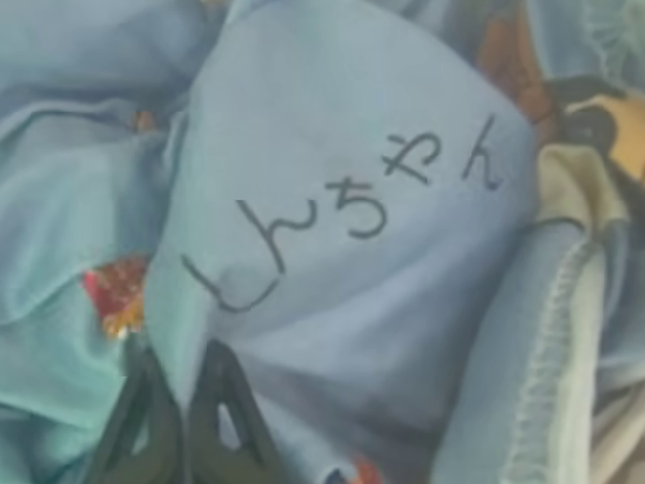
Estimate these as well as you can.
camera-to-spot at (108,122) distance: 4.5 in
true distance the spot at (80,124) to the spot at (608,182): 3.3 in
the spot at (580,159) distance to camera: 4.5 in
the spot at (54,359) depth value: 4.2 in
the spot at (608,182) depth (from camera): 4.4 in
